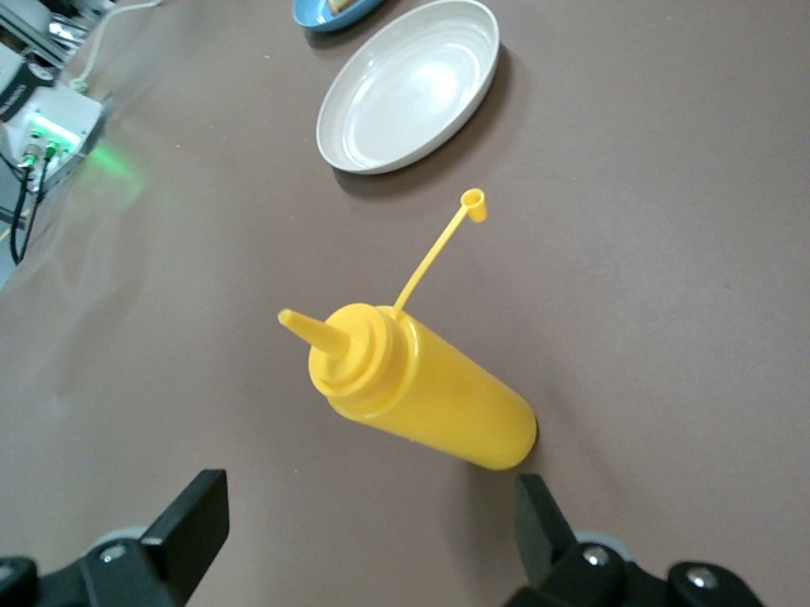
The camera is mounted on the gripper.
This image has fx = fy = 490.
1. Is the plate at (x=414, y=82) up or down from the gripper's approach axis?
In the gripper's own frame, the vertical direction toward the plate at (x=414, y=82) is up.
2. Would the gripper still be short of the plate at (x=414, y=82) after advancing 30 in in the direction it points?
No
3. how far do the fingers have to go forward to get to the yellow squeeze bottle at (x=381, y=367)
1.1 cm more.
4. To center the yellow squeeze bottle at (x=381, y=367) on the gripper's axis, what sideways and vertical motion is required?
The gripper should go 0.2 cm right and 3.7 cm up.
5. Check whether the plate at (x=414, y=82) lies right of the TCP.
Yes
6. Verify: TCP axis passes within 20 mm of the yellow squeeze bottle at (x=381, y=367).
No
